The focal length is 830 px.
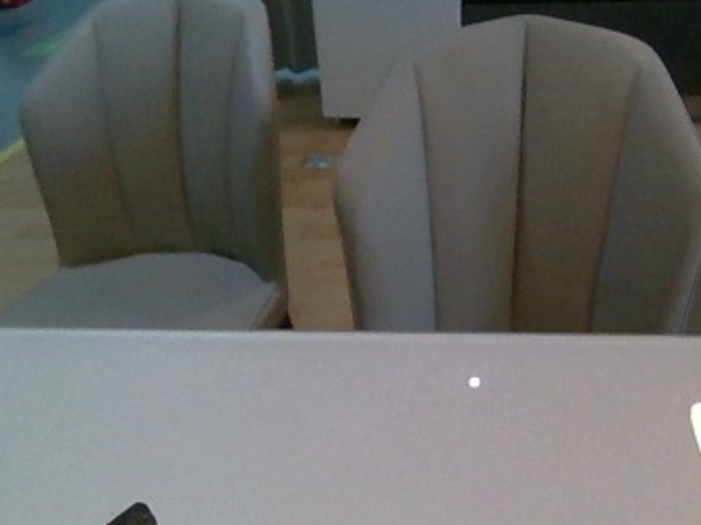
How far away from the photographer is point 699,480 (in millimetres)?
603

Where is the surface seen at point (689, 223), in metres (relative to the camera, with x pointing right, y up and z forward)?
(0.386, 0.046, 0.919)

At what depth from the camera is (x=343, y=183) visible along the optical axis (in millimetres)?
1015

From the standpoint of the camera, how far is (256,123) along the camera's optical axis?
1362 millimetres

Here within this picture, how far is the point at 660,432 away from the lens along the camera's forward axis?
25.98 inches

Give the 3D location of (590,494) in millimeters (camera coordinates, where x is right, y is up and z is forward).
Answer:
(182, -176, 600)

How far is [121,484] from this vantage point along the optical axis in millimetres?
660

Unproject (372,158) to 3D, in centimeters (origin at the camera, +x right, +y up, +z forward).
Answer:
(2.8, 12.2, 101.3)

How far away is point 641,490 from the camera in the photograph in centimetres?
59.9

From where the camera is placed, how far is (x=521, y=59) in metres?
1.026

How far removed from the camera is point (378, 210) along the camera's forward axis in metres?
1.020

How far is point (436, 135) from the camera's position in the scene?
1033 millimetres
